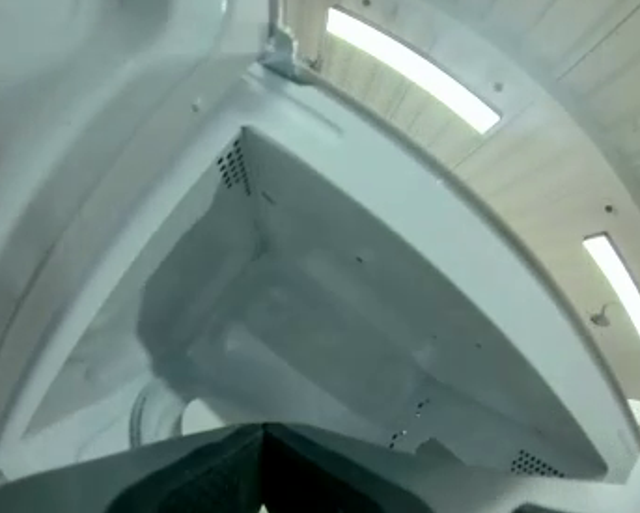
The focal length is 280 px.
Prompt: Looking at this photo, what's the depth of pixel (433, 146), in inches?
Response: I'd estimate 103.4 in.

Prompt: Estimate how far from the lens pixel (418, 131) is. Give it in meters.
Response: Looks like 2.605 m.

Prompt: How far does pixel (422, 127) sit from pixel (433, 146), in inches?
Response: It comes to 8.2 in.

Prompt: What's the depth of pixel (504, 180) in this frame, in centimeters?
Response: About 235.1 cm.

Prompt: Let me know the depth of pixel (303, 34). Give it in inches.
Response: The camera is 92.9 in from pixel (303, 34).

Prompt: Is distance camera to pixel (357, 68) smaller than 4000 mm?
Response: Yes

